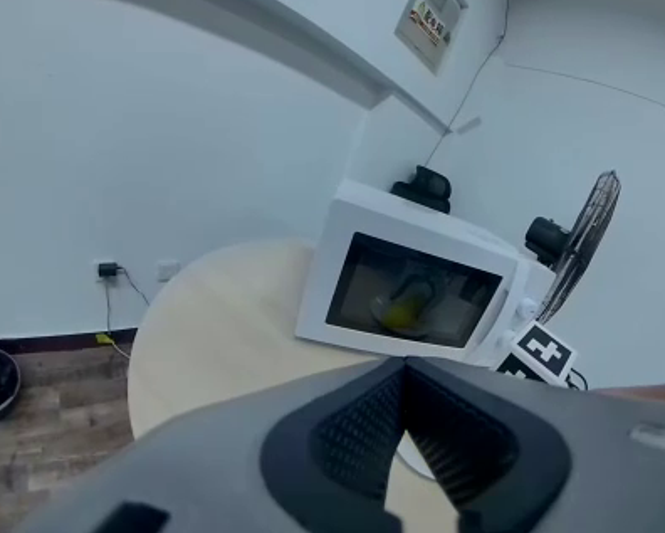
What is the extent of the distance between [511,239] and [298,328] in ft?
4.778

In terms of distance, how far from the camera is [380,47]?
0.893m

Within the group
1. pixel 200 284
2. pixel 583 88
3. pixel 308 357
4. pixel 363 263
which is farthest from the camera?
pixel 583 88

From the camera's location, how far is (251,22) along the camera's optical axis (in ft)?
2.381

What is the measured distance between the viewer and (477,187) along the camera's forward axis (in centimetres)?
143.7

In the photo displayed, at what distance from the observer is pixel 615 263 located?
2.721ft

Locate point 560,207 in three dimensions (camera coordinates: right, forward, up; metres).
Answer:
(1.289, 1.053, 0.317)

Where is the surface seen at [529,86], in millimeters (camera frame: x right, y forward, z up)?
(1241, 1078, 1186)

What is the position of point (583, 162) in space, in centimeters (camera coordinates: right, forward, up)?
(140.3, 91.4, 57.8)

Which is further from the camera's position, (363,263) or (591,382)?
(591,382)

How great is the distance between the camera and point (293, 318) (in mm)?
496

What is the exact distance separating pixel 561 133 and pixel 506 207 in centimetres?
59.8

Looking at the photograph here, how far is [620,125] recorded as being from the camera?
2.307ft

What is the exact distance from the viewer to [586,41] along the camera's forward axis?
2.316 feet

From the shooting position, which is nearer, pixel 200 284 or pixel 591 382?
pixel 200 284

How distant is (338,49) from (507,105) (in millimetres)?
1208

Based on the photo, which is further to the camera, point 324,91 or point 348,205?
point 324,91

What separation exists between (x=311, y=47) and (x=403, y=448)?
134.2 cm

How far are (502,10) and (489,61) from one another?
48.5 cm

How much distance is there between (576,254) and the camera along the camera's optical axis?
77.6cm

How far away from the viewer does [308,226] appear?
143.6 centimetres

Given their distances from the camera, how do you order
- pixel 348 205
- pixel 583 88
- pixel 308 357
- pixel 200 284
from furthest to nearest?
pixel 583 88, pixel 200 284, pixel 308 357, pixel 348 205

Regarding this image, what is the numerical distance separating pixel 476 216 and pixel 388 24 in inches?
48.79
